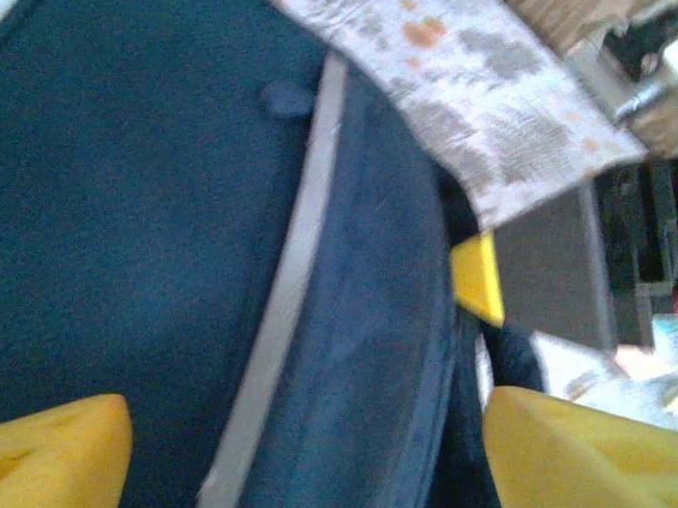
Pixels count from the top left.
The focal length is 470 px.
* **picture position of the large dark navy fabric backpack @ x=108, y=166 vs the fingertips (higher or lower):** Higher.
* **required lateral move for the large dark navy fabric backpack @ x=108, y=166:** Left.
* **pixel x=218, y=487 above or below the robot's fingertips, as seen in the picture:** Below.
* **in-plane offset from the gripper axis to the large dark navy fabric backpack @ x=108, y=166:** 66 mm to the left, 27 mm up.
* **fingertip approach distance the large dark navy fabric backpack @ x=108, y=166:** 82 mm.
